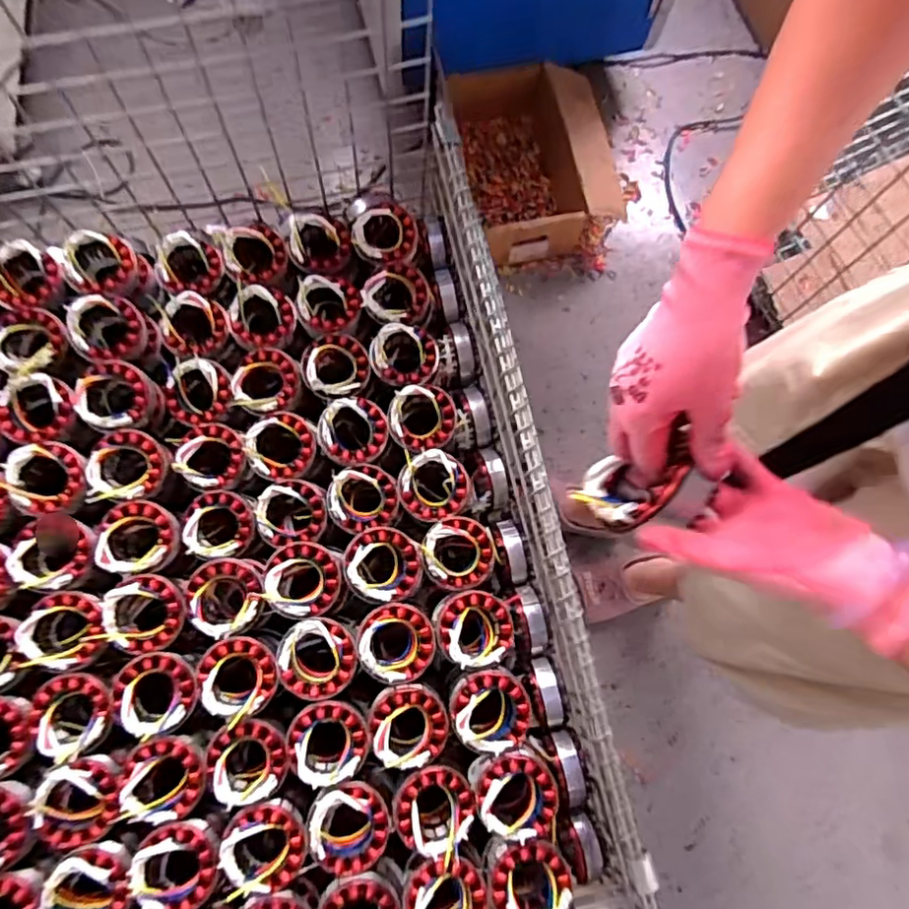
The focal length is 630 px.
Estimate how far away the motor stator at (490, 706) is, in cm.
69.6
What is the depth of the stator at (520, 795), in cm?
67.9
